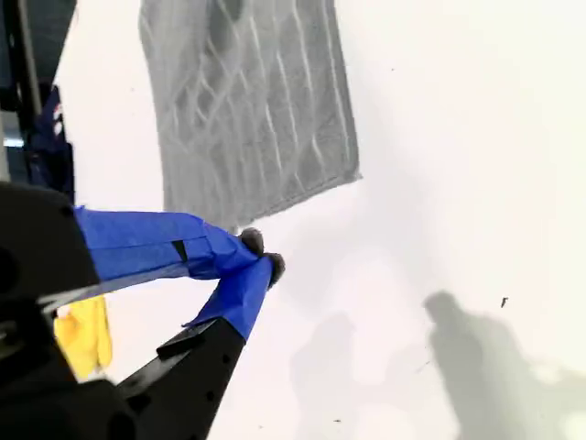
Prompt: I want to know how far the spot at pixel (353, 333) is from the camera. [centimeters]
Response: The spot at pixel (353, 333) sits about 26.7 cm away.

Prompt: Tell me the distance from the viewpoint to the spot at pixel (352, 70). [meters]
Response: The spot at pixel (352, 70) sits about 0.252 m away.

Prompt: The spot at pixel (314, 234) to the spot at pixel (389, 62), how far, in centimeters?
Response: They're about 11.8 cm apart.

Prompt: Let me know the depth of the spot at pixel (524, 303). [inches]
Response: The camera is 7.8 in from the spot at pixel (524, 303).

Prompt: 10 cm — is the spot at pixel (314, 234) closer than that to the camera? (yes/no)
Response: No.

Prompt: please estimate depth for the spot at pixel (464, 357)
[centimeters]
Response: 21.8 cm.

